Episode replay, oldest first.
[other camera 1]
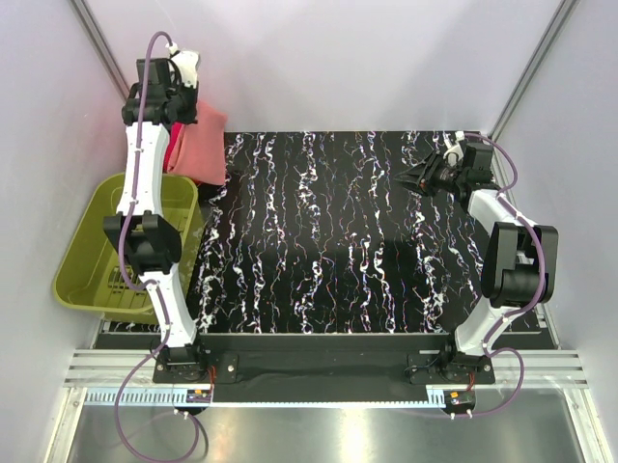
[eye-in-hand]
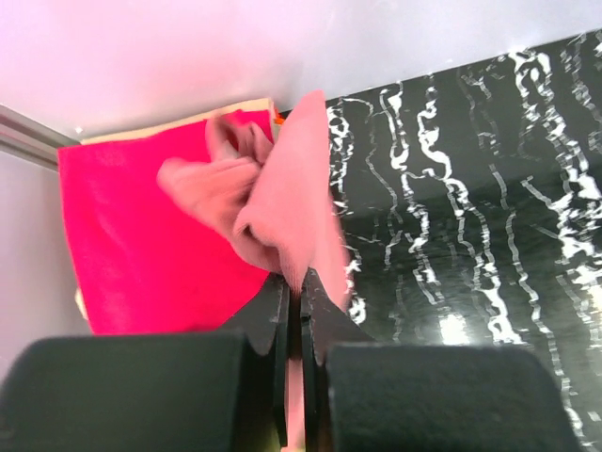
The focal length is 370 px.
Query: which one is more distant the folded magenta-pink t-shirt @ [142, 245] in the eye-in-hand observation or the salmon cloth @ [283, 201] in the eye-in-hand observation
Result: the folded magenta-pink t-shirt
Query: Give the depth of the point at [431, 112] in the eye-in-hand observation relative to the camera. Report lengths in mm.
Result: 442 mm
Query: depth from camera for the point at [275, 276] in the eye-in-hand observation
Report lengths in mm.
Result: 128 mm
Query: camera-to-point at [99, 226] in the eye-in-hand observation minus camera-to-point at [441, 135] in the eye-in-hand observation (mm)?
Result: -84 mm
